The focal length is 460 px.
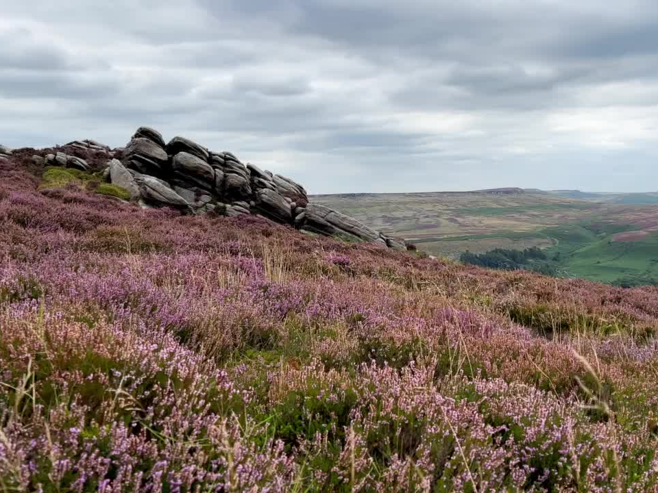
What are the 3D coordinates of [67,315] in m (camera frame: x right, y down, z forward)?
(-1.99, 0.53, 3.66)

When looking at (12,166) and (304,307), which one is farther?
(12,166)

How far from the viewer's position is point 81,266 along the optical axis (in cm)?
625

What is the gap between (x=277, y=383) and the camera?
10.5 ft

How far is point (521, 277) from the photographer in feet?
47.4

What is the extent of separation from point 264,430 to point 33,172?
108ft

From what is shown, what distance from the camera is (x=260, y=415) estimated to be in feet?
9.26

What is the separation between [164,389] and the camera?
8.45 feet

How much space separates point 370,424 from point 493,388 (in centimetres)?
122

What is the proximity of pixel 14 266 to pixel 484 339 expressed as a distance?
5779 millimetres

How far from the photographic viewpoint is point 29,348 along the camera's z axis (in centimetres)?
263

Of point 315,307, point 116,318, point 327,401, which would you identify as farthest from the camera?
point 315,307

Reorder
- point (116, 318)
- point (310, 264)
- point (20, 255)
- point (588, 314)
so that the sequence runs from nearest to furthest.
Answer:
point (116, 318)
point (20, 255)
point (588, 314)
point (310, 264)

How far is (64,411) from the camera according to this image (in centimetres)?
202

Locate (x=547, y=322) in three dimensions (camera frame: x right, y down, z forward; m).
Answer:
(4.15, 1.45, 8.45)

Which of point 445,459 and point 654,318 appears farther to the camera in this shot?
point 654,318

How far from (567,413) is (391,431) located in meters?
1.34

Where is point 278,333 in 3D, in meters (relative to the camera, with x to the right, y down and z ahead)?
(-0.54, 0.95, 5.03)

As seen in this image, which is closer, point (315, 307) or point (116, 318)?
point (116, 318)

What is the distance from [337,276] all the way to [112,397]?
7.89m

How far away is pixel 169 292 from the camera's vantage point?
5.25 m

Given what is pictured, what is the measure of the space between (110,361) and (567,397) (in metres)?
3.60

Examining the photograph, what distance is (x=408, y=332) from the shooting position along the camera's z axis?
495 centimetres
